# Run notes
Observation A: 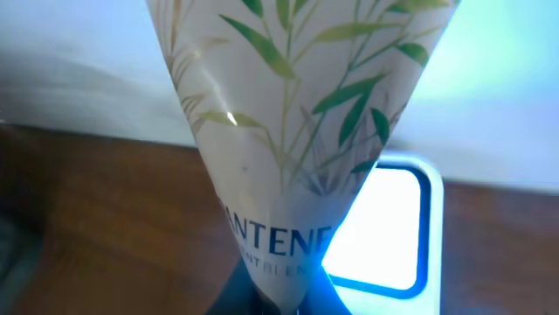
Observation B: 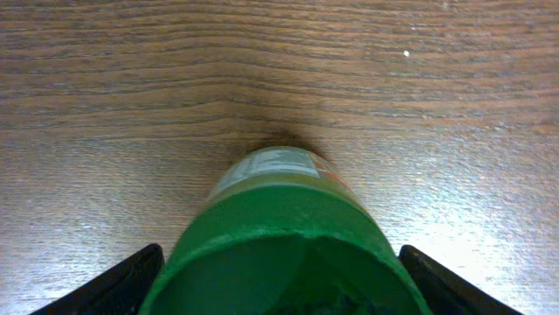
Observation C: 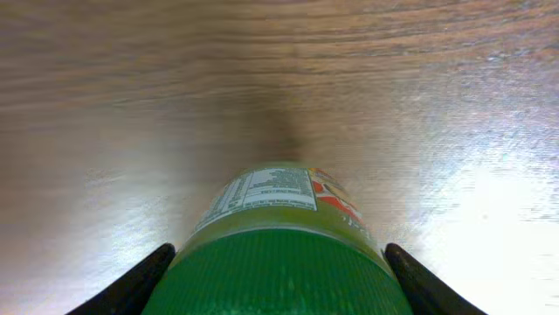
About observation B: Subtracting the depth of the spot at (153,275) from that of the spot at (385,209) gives 6.1 centimeters.
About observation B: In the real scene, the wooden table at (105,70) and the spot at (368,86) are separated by 12.1 centimeters, point to point.
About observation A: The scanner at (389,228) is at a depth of 18.7 centimeters.
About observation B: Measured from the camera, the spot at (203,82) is 13.0 centimeters away.
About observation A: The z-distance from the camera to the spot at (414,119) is 21.7 centimeters.
